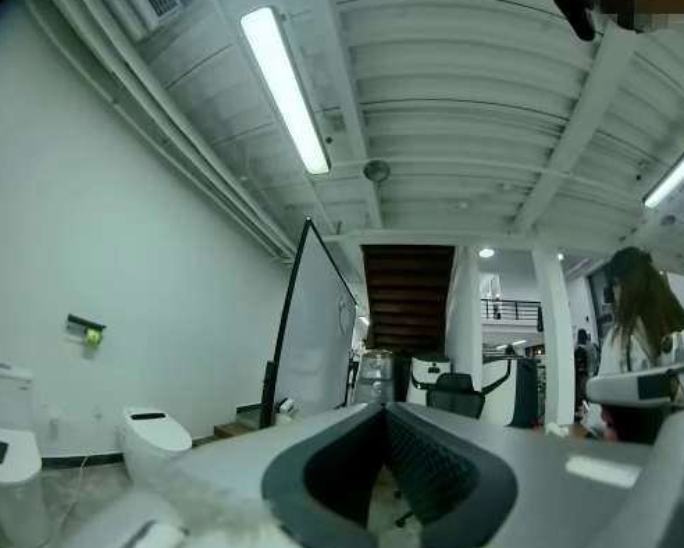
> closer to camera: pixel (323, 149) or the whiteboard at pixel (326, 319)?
whiteboard at pixel (326, 319)
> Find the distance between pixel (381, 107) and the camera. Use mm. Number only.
1332
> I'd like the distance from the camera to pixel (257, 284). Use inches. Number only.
112.0
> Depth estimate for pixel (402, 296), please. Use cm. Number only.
308.7
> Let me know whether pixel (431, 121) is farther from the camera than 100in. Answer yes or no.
No
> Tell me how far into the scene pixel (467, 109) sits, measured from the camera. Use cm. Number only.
114.8
